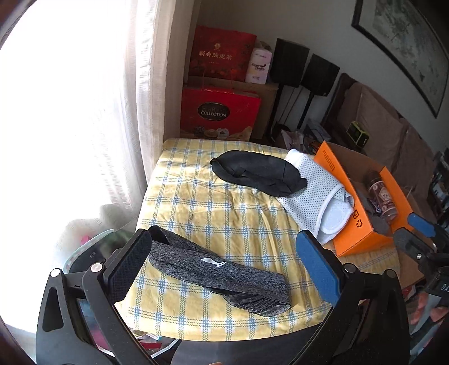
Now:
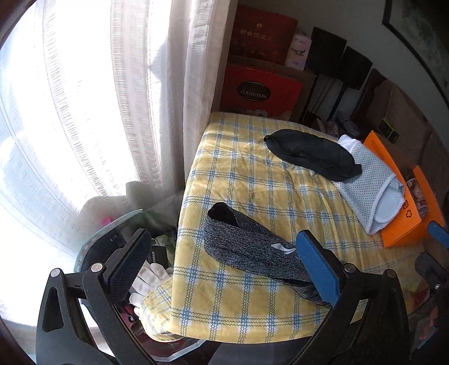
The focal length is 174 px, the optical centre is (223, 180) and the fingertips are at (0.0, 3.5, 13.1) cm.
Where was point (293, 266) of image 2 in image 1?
[224, 277]
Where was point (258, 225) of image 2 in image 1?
[189, 242]
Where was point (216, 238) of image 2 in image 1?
[154, 253]
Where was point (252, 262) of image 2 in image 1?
[186, 273]
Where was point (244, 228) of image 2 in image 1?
[174, 245]
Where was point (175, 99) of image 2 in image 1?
[135, 130]
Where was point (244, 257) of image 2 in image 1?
[179, 268]
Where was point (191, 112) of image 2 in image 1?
[145, 143]
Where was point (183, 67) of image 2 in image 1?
[136, 103]
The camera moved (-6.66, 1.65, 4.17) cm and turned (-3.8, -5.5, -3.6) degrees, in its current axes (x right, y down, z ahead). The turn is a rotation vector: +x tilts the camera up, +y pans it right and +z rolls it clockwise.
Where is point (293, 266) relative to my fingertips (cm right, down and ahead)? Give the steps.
Match in image 1: (224, 277)
Lens distortion: too large to triangulate
Depth by eye: about 16.8 cm
Right of the camera: about 8.1 cm
Down from the camera: about 9.7 cm
Offset = (right, down, depth) - fingertips = (8.1, 9.7, 16.8) - (0.0, 3.5, 13.1) = (8.1, 6.2, 3.7) cm
Between the fingers? no
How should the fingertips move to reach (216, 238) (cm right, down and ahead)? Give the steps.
Match in image 1: (154, 253)
Lens distortion: too large to triangulate
Depth by eye: about 16.5 cm
Right of the camera: about -0.7 cm
Down from the camera: about 5.7 cm
Offset = (right, down, depth) - fingertips = (-0.7, 5.7, 16.5) - (0.0, 3.5, 13.1) = (-0.7, 2.2, 3.4) cm
Between the fingers? no
